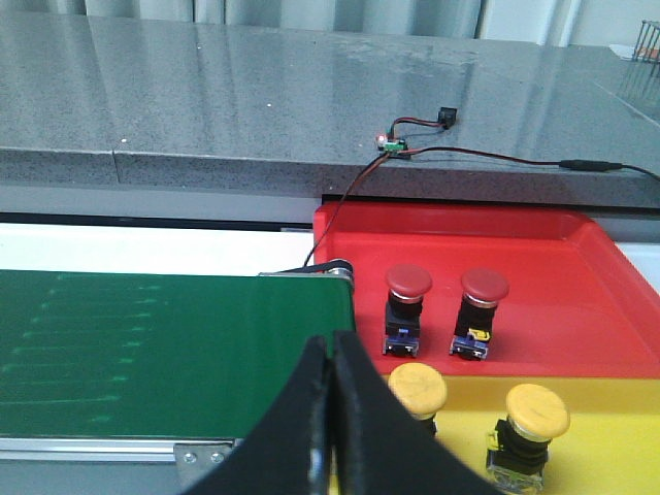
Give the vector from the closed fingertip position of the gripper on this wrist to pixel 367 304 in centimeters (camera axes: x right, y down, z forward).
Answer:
(3.7, 3.6, 38.2)

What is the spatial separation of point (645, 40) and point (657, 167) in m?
0.583

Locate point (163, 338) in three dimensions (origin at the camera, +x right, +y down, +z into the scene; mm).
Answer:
(-114, 72, 355)

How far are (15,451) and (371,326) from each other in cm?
28.8

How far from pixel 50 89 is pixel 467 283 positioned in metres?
0.587

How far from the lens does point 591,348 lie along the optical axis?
0.469 m

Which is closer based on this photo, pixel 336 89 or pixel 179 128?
pixel 179 128

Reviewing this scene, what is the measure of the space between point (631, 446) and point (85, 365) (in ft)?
1.297

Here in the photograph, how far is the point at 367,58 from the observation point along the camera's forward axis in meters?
0.902

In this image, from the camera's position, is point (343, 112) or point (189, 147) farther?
point (343, 112)

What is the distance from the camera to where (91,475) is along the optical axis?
312mm

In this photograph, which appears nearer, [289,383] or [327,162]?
[289,383]

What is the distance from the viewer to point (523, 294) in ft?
1.728

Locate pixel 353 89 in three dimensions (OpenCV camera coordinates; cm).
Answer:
(3.9, -21.8, 75.6)

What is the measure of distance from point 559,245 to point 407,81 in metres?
0.355

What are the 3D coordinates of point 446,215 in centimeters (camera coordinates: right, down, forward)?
(13.9, -2.4, 59.1)

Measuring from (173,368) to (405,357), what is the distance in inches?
7.92

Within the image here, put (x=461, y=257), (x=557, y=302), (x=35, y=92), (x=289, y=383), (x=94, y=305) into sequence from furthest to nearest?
(x=35, y=92), (x=461, y=257), (x=557, y=302), (x=94, y=305), (x=289, y=383)

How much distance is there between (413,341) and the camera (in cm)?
43.1

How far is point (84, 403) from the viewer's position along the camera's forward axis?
0.309m

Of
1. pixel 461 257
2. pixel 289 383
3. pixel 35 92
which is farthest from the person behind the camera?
pixel 35 92

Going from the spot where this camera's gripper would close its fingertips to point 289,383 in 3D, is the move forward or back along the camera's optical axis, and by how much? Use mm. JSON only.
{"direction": "back", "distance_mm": 24}

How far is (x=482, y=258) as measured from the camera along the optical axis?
57.4cm

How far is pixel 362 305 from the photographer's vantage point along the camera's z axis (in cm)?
49.7

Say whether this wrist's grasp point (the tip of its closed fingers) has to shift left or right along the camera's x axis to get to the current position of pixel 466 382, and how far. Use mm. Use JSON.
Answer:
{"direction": "right", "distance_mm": 105}

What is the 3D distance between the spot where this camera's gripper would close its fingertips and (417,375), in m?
0.228

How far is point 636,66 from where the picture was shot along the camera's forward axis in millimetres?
961
